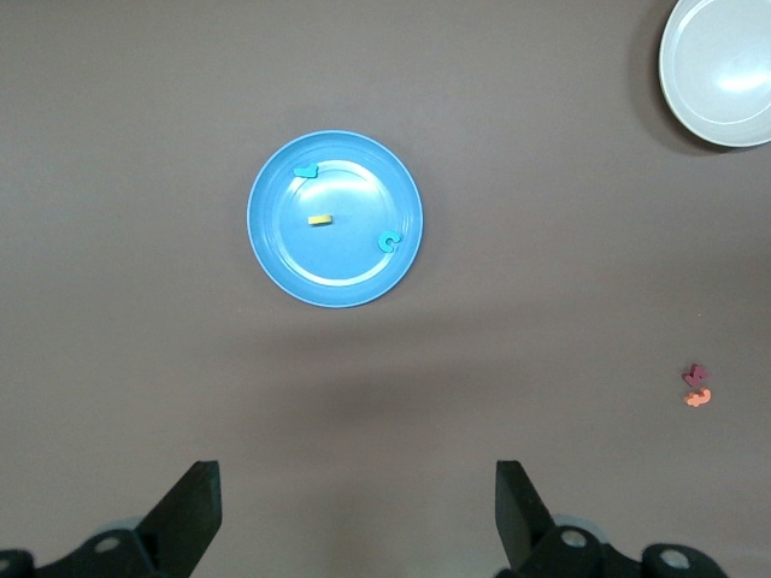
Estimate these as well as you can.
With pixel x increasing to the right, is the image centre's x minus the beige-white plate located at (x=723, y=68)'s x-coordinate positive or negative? negative
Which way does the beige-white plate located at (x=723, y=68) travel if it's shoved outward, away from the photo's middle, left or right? right
